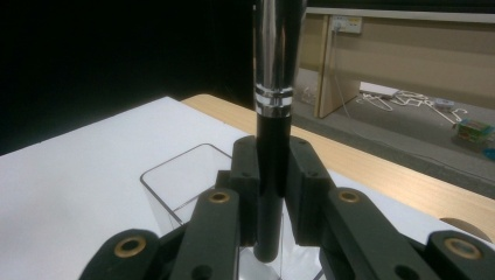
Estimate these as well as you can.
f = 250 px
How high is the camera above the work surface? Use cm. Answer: ~23.0 centimeters
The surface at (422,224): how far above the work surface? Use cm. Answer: ~1.9 centimeters
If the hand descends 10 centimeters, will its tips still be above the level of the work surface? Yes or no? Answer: yes
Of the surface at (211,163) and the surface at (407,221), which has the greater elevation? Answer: the surface at (211,163)
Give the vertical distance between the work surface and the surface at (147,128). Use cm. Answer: ~0.0 centimeters
